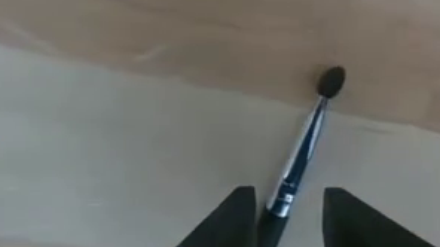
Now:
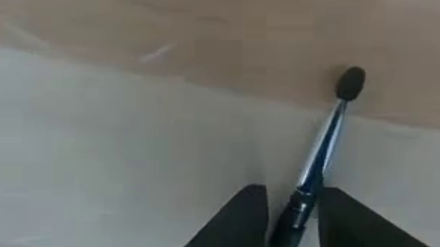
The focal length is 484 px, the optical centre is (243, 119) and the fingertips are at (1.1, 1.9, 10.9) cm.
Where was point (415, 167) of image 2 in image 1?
[390, 159]
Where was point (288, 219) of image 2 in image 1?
[273, 209]
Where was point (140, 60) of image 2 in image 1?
[135, 59]
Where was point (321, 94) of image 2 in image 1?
[304, 91]
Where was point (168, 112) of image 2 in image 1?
[163, 109]
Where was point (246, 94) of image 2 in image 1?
[235, 93]
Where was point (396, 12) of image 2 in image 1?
[373, 17]
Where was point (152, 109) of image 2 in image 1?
[148, 106]
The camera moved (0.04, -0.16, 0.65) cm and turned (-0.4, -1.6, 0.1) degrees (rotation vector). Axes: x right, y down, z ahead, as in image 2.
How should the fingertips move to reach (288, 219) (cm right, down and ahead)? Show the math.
Match in image 1: (273, 209)
Lens distortion: small
Corrected for the turn = (273, 209) rotated by (0.4, 1.6, -0.1) degrees = (287, 206)
Parallax in y = 206 − 219 = -13 px
Pixels from centre = 206 − 119 = 87 px
Depth = (focal length × move down − pixels from centre × move ahead) ÷ parallax = (484 × (-0.16) − 87 × 0.65) ÷ (-13) = (-77.44 − 56.55) ÷ (-13) = -133.99 ÷ (-13) = 10.3 cm
Right of the camera = (x − centre x) × depth ÷ focal length = (288 − 243) × 10.3 ÷ 484 = 1.0 cm
Down from the camera = (y − centre y) × depth ÷ focal length = (219 − 119) × 10.3 ÷ 484 = 2.1 cm
Offset = (right, down, depth) − fingertips = (1.0, 2.1, 10.3) − (1.1, 1.9, 10.9) = (-0.1, 0.2, -0.6) cm
Would closing now pinch that exact spot? yes
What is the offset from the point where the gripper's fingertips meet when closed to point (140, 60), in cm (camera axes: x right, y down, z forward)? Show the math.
Match in image 1: (135, 59)
Lens distortion: small
Corrected for the turn = (135, 59) rotated by (0.4, 1.6, -0.1) degrees = (149, 56)
Parallax in x = 149 − 140 = 9 px, too small to triangulate
Estimated depth ≈ 9.3 cm
Right of the camera = (x − centre x) × depth ÷ focal length = (140 − 243) × 9.3 ÷ 484 = -2.0 cm
Down from the camera = (y − centre y) × depth ÷ focal length = (60 − 119) × 9.3 ÷ 484 = -1.1 cm
Offset = (right, down, depth) − fingertips = (-2.0, -1.1, 9.3) − (1.1, 1.9, 10.9) = (-3.1, -3.0, -1.6) cm
Would closing now pinch that exact spot? no
